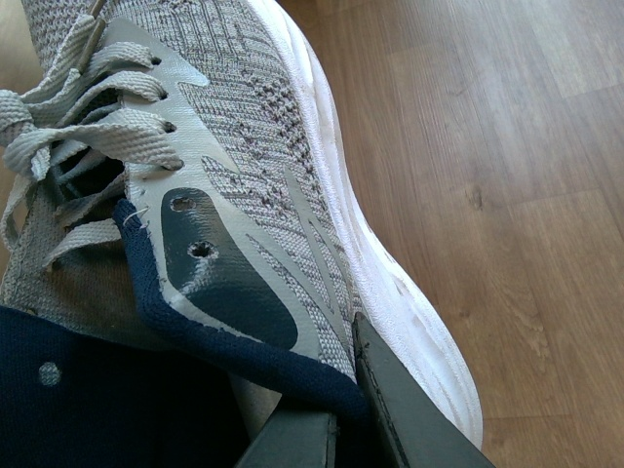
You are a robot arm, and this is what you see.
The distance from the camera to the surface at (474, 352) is 18.7 in.
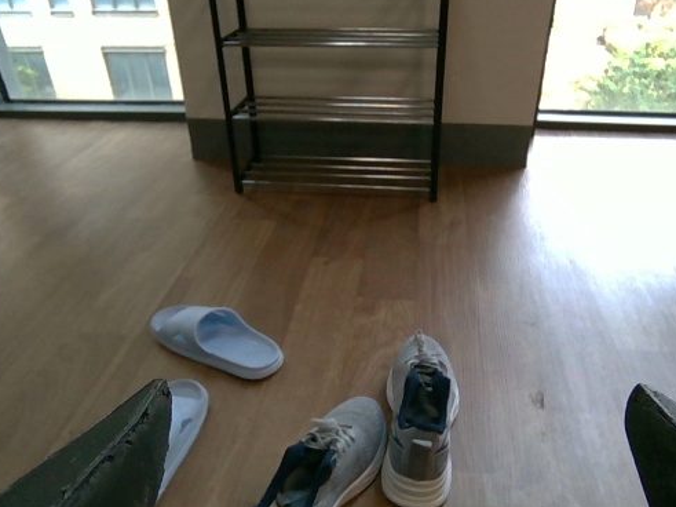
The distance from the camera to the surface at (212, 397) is 31.1 in.
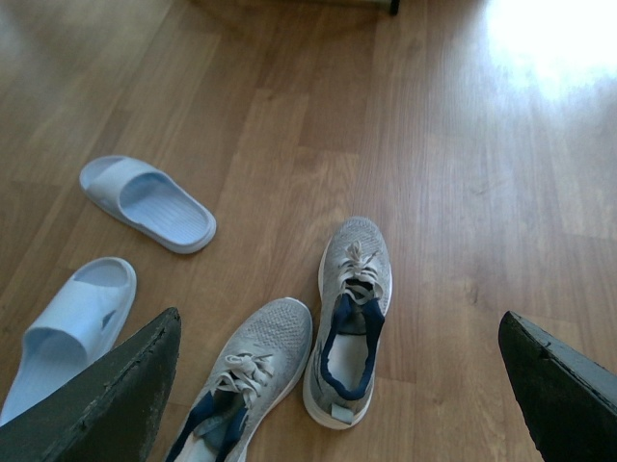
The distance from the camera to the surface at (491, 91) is 27.9 in.
